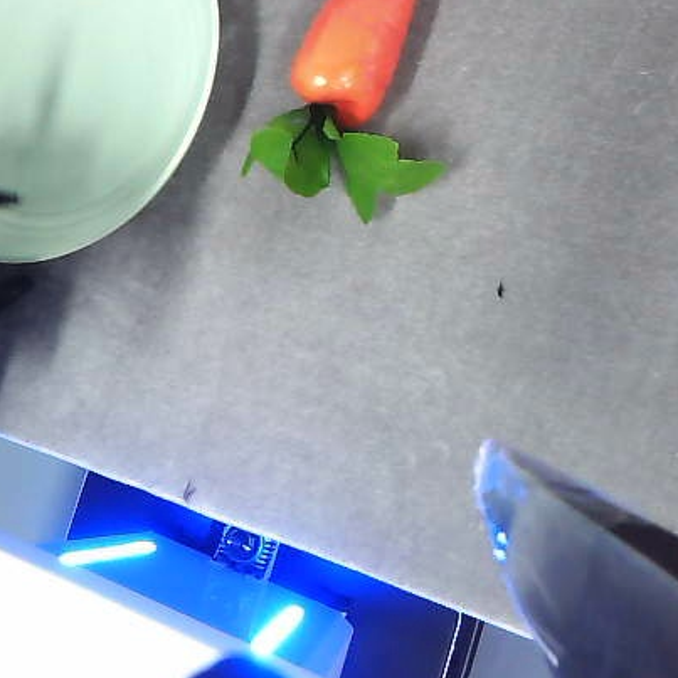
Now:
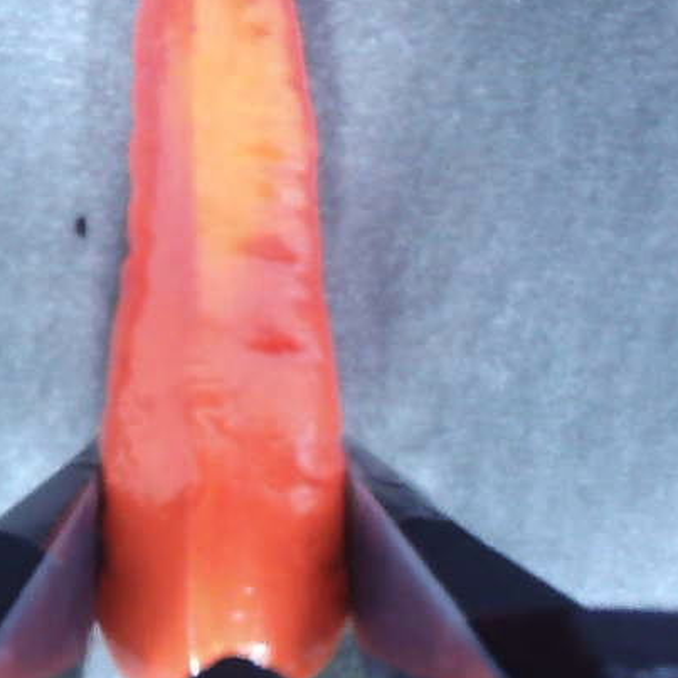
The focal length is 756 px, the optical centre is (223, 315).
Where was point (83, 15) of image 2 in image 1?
out of view
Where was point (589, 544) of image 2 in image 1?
[528, 104]
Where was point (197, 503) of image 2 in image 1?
[358, 16]
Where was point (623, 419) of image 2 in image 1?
[550, 51]
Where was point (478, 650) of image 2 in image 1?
on the gripper
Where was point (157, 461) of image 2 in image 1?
[347, 7]
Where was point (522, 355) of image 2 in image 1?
[509, 24]
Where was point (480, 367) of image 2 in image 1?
[490, 29]
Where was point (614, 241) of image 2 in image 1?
out of view
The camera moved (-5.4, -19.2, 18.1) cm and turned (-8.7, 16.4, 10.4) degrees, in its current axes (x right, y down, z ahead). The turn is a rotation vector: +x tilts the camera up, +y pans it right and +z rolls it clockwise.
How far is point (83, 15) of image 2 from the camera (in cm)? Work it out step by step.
Match in image 1: out of view, so can't triangulate
Depth by eye ≈ 13.8 cm
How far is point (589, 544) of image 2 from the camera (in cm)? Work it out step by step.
Match in image 1: (528, 104)
Lens distortion: small
Without the rotation = (528, 104) rotated by (8.7, -16.4, -10.4) degrees = (256, -41)
Parallax in y = -41 − 544 = -585 px
Pixels from centre = -41 − 315 = -356 px
Depth = (focal length × move down − pixels from centre × move ahead) ÷ parallax = (756 × (-19.2) − (-356) × 18.1) ÷ (-585) = (-14515.2 − (-6443.6)) ÷ (-585) = -8071.6 ÷ (-585) = 13.8 cm
